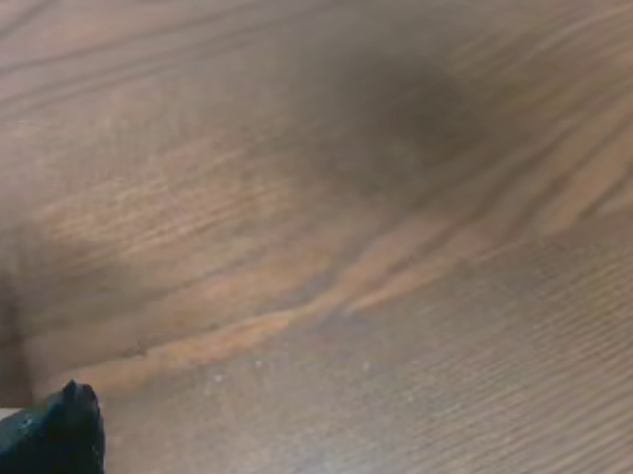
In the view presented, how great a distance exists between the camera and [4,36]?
43.8 centimetres

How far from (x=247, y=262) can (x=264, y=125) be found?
88mm

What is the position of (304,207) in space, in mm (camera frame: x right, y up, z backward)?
(-6, 17, -364)

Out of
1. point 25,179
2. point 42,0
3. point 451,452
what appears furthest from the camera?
point 42,0

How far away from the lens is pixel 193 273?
365 millimetres

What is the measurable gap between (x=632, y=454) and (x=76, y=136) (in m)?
0.372

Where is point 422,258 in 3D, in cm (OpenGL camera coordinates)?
(6.1, -1.2, -34.2)

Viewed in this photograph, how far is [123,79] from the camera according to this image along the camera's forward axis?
41.2 cm

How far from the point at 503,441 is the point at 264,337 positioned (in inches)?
5.47

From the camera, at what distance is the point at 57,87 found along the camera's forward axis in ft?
1.376

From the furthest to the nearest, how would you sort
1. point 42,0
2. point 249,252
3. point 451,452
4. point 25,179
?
point 42,0 > point 25,179 > point 249,252 > point 451,452

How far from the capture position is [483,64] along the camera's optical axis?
371mm

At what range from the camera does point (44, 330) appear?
0.372m

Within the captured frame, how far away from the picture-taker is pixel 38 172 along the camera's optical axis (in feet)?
1.322

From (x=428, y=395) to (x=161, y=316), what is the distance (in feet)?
0.511

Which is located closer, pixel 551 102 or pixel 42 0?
pixel 551 102

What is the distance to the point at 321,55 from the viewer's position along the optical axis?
39.2cm

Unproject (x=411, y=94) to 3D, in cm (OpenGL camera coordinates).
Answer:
(6.0, 8.8, -37.3)

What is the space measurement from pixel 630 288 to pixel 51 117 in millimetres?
368

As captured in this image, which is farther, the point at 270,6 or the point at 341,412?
the point at 270,6

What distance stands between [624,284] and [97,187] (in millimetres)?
315

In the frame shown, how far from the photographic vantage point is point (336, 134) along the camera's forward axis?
1.228 ft
